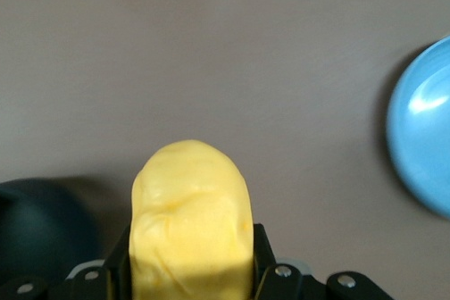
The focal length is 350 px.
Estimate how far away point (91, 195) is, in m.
0.374
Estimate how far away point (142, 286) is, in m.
0.131
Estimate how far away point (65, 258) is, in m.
0.363
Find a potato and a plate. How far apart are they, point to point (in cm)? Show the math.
Potato: at (192, 218), depth ≈ 13.5 cm
Plate: at (444, 108), depth ≈ 36.4 cm
Offset across the image ≈ 25.5 cm
Depth offset = 36.4 − 13.5 = 22.9 cm
Distance = √(offset across the image² + depth offset²) = √(25.5² + 22.9²) = 34.3 cm
